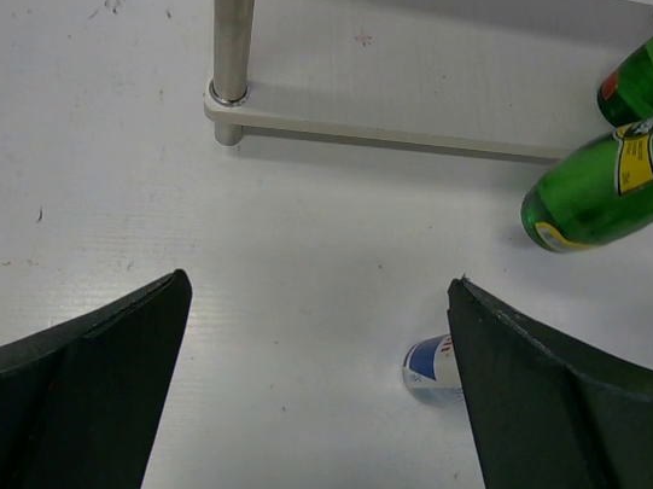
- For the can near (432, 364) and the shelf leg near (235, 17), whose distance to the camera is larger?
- The can
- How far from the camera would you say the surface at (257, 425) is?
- Around 35.8 centimetres
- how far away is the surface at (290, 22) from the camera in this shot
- Around 39.0 centimetres
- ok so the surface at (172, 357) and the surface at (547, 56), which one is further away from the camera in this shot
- The surface at (547, 56)
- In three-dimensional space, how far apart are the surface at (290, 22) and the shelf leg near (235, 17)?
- Around 12.4 centimetres
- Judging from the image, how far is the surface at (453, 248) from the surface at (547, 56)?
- Around 20.9 centimetres
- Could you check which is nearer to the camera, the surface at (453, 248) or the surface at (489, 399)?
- The surface at (489, 399)
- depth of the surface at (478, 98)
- Around 41.0 centimetres
